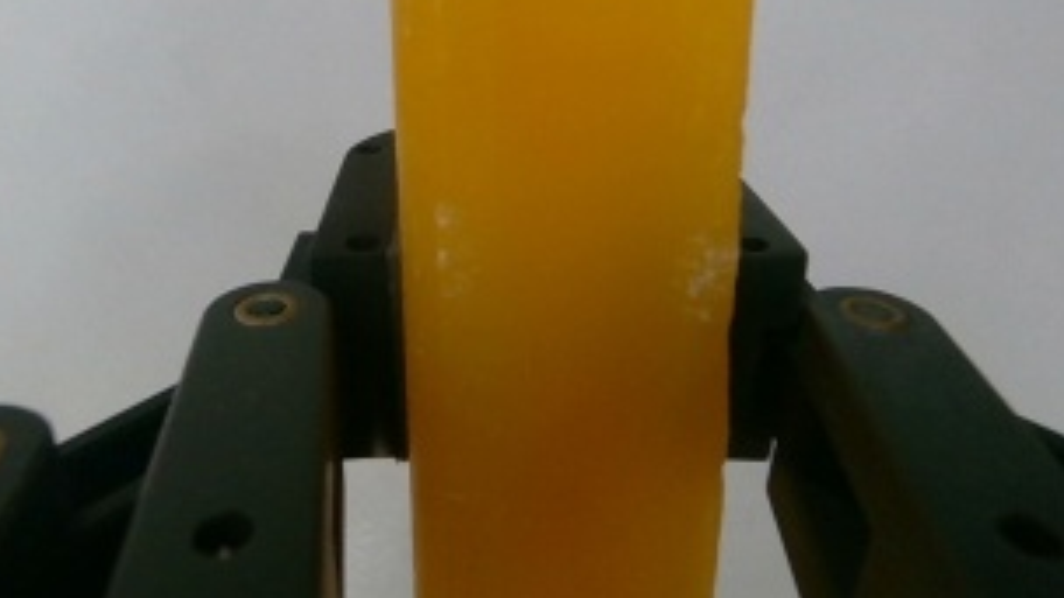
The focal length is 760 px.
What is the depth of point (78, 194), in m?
0.223
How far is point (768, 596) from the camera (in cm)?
19.4
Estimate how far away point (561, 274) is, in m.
0.075
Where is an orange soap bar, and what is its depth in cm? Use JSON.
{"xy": [572, 19], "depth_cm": 6.9}
